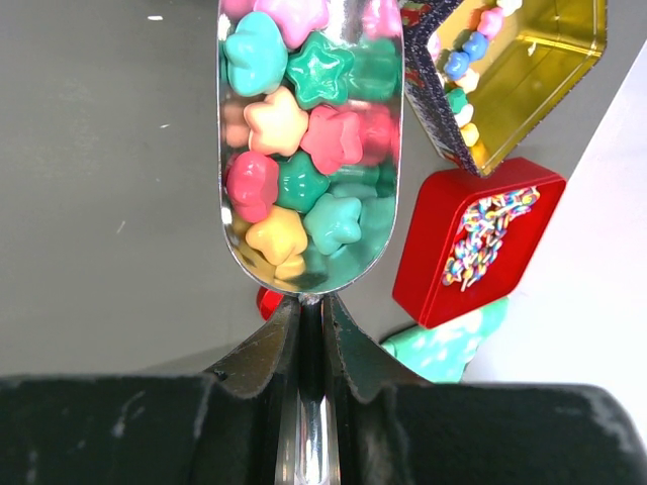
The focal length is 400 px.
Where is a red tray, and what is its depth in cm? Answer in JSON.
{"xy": [448, 192], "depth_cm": 39.8}
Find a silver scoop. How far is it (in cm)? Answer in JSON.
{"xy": [334, 272], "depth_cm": 13.1}
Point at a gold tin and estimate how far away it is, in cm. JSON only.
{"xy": [551, 40], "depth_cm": 39.0}
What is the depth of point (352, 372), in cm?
7.7
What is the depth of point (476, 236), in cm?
51.5
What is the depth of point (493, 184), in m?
0.41
